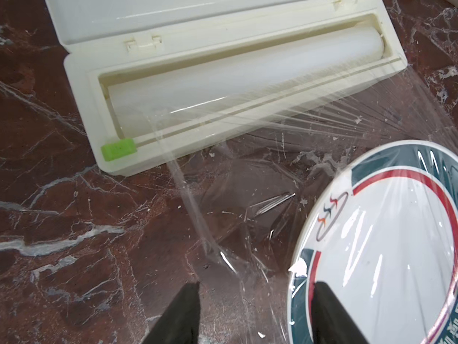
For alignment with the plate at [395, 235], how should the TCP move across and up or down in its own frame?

Right 9.8 centimetres / down 3.7 centimetres.

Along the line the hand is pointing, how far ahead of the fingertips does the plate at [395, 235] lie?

~6.8 centimetres.

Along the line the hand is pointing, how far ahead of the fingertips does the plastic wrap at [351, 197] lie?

~6.2 centimetres.

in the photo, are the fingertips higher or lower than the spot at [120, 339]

Higher.

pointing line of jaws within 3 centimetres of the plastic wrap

No.

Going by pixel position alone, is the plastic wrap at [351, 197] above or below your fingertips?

Above.

